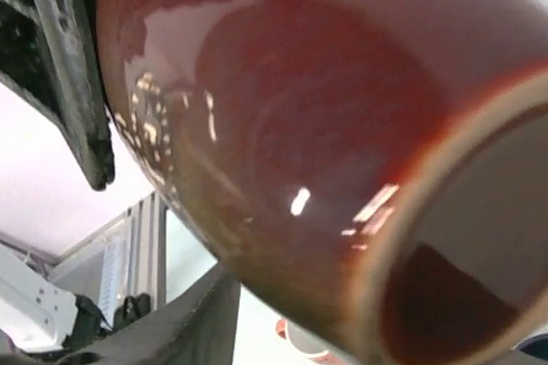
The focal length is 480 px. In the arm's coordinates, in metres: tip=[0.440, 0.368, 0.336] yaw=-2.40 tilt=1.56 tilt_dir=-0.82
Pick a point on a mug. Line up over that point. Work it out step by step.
Mug: pixel (397, 148)
Spot straight below the gripper: (298, 267)
Gap right in the picture ≈ 0.060 m
Gap up in the picture ≈ -0.050 m (as if seen from straight overhead; perspective puts the point's pixel above the landing spot)
Picture right, in the arm's axes = (cos(yaw), sin(yaw)) = (cos(-2.40), sin(-2.40)) = (-0.737, -0.675)
Picture up, in the arm's axes = (-sin(yaw), cos(yaw)) = (0.675, -0.737)
Move = gap right × picture right + gap up × picture up = 0.060 × (-0.737, -0.675) + (-0.050) × (0.675, -0.737) = (-0.078, -0.004) m
Target = tip + move = (0.440, 0.368) + (-0.078, -0.004) = (0.362, 0.364) m
Length of the move = √((-0.078)² + (-0.004)²) = 0.078 m
Already lined up (within 0.02 m)? 0.078 ≥ 0.02, so no
